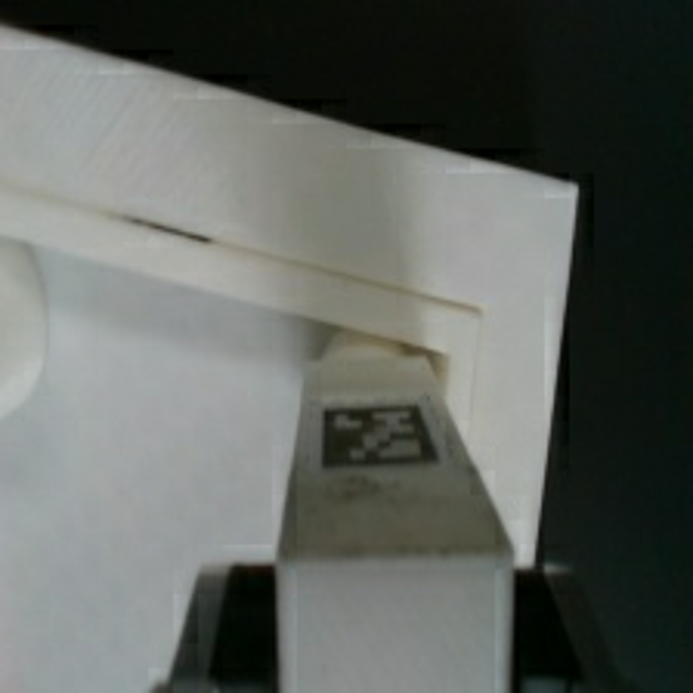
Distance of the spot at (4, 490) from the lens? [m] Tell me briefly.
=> Roughly 0.155 m.
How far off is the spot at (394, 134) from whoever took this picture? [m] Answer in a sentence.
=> The camera is 0.144 m from the spot at (394, 134).
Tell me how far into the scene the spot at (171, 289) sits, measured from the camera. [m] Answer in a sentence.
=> It's roughly 0.148 m from the lens.
